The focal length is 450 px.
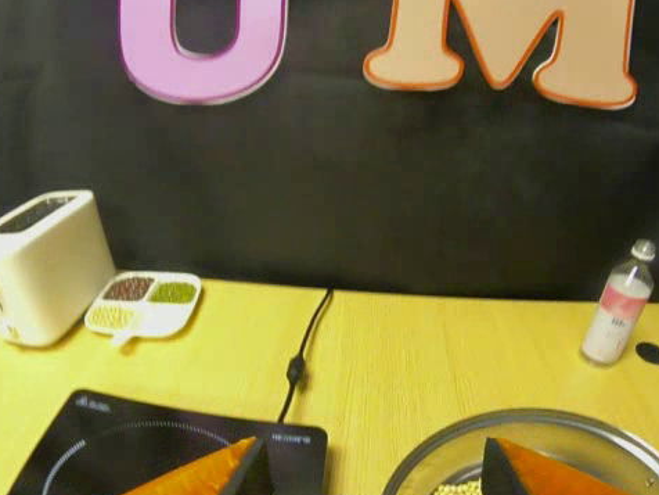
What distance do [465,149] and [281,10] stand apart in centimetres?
31.0

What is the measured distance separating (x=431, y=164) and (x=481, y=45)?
0.187m

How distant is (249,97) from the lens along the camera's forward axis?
0.543 meters

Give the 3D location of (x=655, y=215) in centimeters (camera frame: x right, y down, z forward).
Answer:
(48.0, -5.8, 52.6)

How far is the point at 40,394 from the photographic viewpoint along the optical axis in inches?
16.53

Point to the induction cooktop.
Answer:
(103,430)

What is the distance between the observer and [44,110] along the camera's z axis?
586 millimetres

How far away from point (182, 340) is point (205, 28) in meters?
0.464

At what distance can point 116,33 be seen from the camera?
1.705 feet

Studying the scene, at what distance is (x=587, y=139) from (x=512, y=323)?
0.313 meters

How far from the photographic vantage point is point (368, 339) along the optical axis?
0.560 m

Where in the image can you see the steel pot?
(463, 451)

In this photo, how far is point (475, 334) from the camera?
0.565 m

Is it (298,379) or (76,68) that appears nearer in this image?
(298,379)

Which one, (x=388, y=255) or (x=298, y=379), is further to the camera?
(x=388, y=255)

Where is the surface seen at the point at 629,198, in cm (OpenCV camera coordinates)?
(42.3, -8.2, 52.2)

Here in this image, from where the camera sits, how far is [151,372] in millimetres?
484

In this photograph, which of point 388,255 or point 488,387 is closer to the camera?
point 488,387

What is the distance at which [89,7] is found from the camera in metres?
0.504

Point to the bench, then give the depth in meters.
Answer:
(435,345), 0.544 meters
